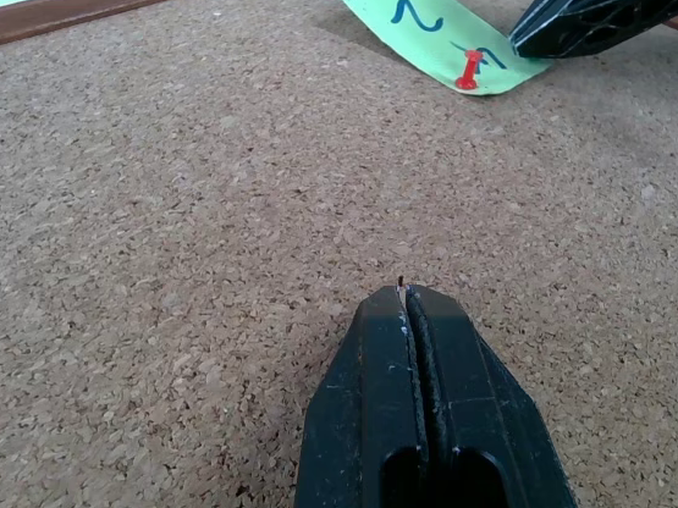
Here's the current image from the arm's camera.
1. Ranking the spot at pixel x=602, y=15 and the spot at pixel x=67, y=291 by distance from the camera, which comes out farther?
The spot at pixel x=602, y=15.
2. Which is farther out, the spot at pixel x=303, y=43 or the spot at pixel x=211, y=318?
The spot at pixel x=303, y=43.
3. Estimate the camera's range to the spot at pixel x=544, y=430. Round it.
6 centimetres.
